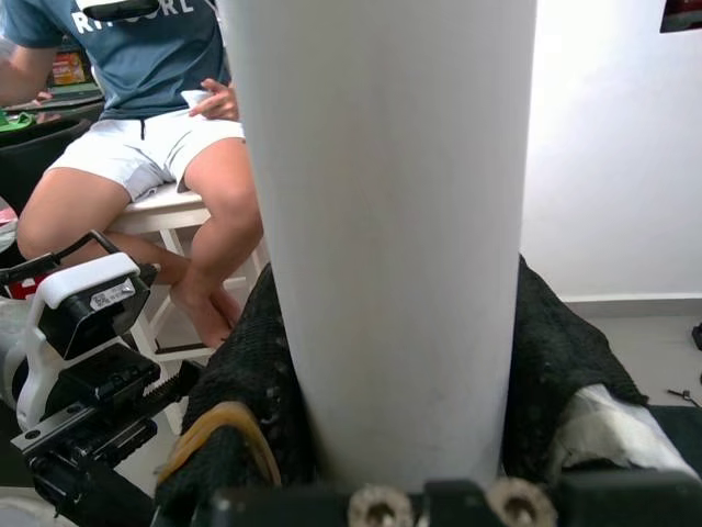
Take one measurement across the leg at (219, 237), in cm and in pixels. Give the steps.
Physical span ≈ 44.1 cm
Edge pixels: (209, 345), (230, 138)
Apparent span = √((230 − 209)² + (345 − 138)²) = 208 px
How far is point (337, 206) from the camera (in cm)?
6.1
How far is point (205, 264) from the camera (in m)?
0.881
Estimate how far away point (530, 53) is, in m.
0.064
